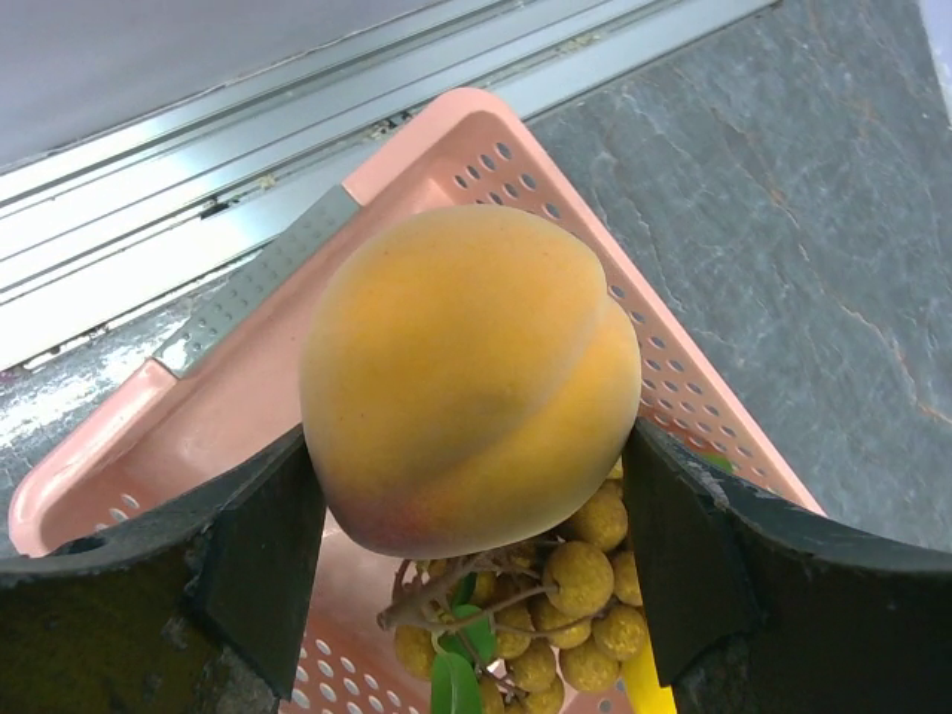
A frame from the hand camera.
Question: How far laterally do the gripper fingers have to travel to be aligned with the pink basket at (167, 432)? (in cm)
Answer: Left by 13.3cm.

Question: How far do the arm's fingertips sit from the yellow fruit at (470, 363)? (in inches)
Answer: 2.0in.

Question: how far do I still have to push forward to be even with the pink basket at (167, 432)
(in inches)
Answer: 2.1in.

